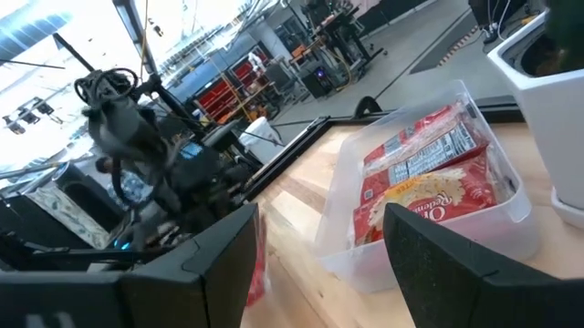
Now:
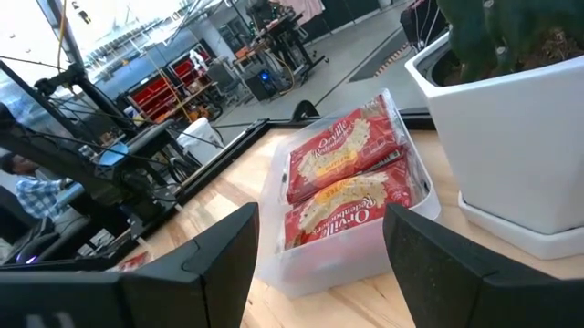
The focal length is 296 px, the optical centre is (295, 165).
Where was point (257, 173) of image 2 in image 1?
[322, 170]
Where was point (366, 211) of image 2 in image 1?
[441, 209]
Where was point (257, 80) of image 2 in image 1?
[313, 78]
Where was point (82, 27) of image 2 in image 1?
[156, 40]
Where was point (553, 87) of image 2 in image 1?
out of view
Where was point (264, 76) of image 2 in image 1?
[319, 74]
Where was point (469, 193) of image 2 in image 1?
[566, 191]
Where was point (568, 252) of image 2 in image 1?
out of view
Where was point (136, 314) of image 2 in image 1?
on the gripper
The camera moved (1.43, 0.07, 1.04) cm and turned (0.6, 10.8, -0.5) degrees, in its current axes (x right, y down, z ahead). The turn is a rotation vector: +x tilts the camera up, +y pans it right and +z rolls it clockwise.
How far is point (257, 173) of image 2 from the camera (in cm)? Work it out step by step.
Match in image 1: (322, 170)
Lens distortion: small
With the camera's turn undone = (322, 170) rotated by (-0.6, -10.8, 0.5) degrees = (266, 173)
Disparity in x = 266 - 257 = 9 px, too small to triangulate
Depth by eye: about 62.1 cm
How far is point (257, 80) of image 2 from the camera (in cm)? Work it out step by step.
Match in image 1: (313, 78)
Lens distortion: small
With the camera's turn undone = (313, 78) rotated by (-0.6, -10.8, 0.5) degrees = (258, 81)
Disparity in x = 258 - 257 = 1 px, too small to triangulate
Depth by eye: about 471.1 cm
